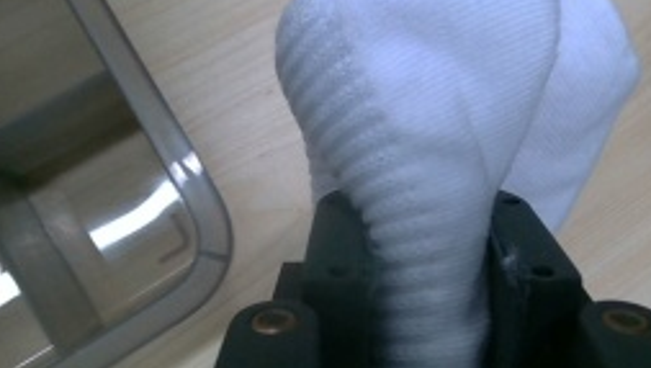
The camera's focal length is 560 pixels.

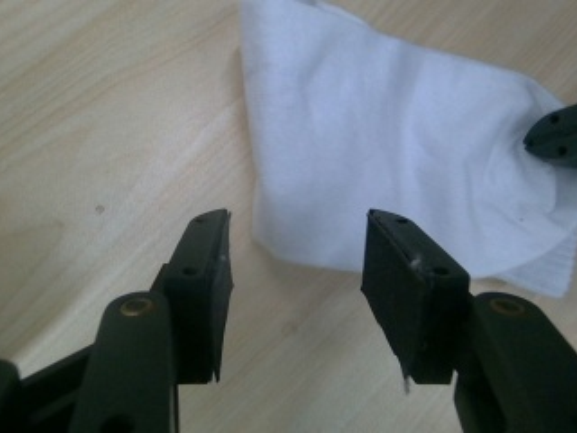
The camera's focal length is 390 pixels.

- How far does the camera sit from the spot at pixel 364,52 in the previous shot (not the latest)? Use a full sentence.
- From the look of it, the spot at pixel 364,52 in the previous shot (not the latest) is 84 millimeters from the camera.
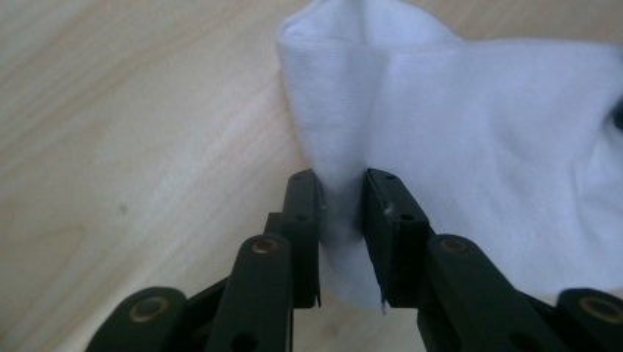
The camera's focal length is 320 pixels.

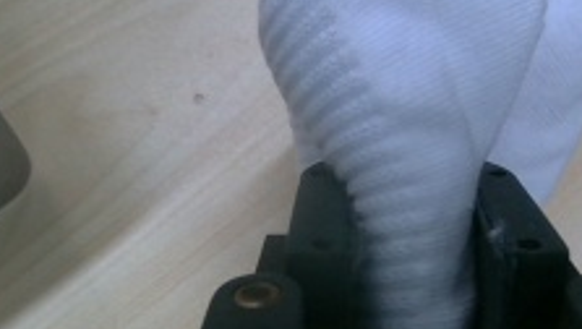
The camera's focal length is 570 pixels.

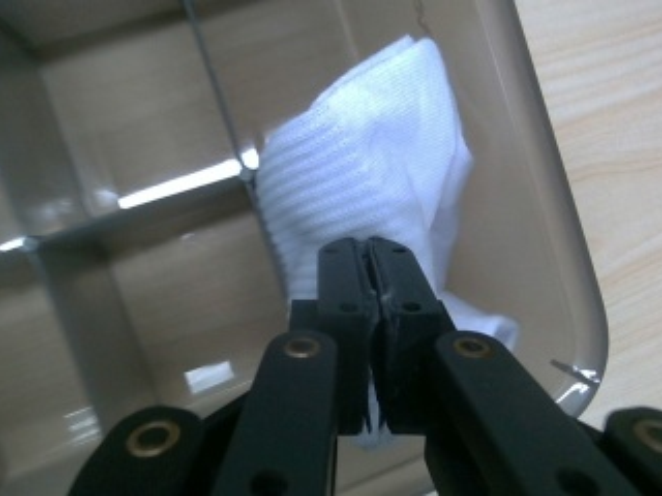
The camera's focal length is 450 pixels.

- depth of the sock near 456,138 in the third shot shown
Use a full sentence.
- Relative to the camera, the sock near 456,138 in the third shot shown sits at a depth of 100 millimeters.
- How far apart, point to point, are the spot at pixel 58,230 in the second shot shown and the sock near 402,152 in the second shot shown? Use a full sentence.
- Between the spot at pixel 58,230 in the second shot shown and the sock near 402,152 in the second shot shown, the distance is 134 millimeters.
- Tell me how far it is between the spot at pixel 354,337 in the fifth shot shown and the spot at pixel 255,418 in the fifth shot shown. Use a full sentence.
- The vector from the spot at pixel 354,337 in the fifth shot shown to the spot at pixel 255,418 in the fifth shot shown has a length of 26 millimeters.
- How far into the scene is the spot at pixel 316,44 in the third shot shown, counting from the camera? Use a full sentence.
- The estimated depth of the spot at pixel 316,44 in the third shot shown from the camera is 88 millimeters.
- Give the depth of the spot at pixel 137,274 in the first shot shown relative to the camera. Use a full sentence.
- The scene depth at the spot at pixel 137,274 in the first shot shown is 228 millimeters.
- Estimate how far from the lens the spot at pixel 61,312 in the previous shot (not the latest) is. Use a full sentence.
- In camera coordinates, the spot at pixel 61,312 in the previous shot (not the latest) has a depth of 178 millimeters.
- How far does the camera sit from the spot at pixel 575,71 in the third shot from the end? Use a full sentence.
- The spot at pixel 575,71 in the third shot from the end has a depth from the camera of 100 millimeters.
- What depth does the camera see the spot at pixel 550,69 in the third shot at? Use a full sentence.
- The spot at pixel 550,69 in the third shot has a depth from the camera of 100 millimeters.
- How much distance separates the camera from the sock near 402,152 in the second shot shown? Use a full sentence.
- The estimated depth of the sock near 402,152 in the second shot shown from the camera is 157 millimeters.
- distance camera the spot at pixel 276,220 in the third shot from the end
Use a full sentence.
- Seen from the camera, the spot at pixel 276,220 in the third shot from the end lies at a depth of 81 millimeters.
